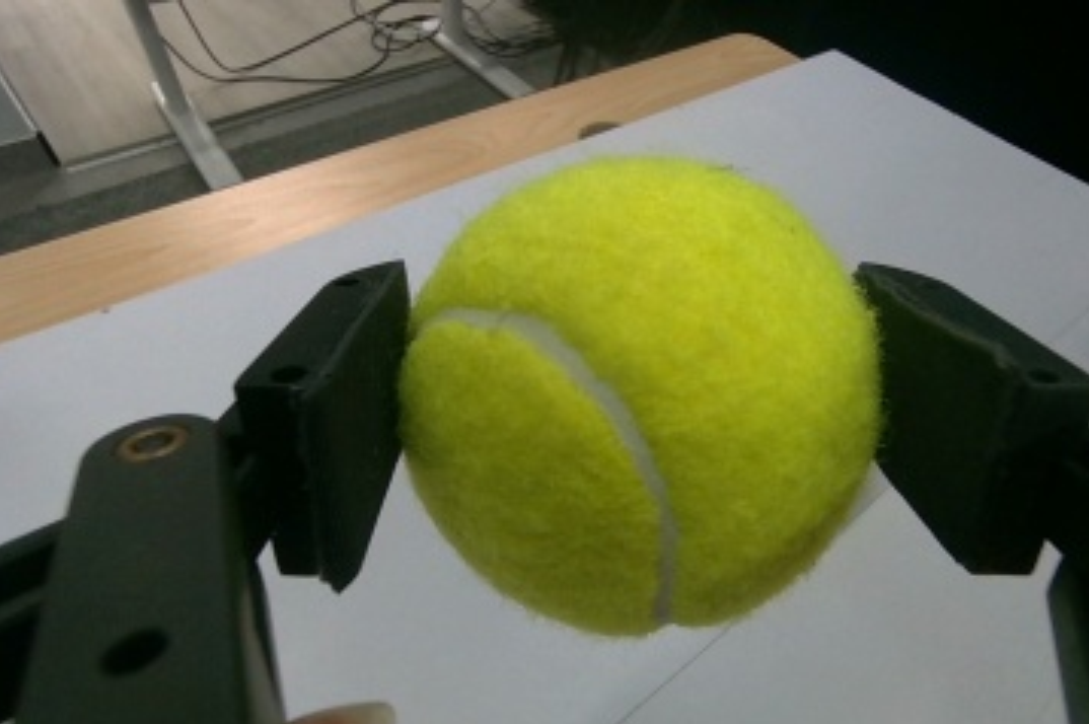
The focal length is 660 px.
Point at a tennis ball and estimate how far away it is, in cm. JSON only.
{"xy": [637, 381], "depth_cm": 7.7}
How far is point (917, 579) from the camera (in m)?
0.27
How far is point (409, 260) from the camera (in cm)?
37.4
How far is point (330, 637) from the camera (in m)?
0.24
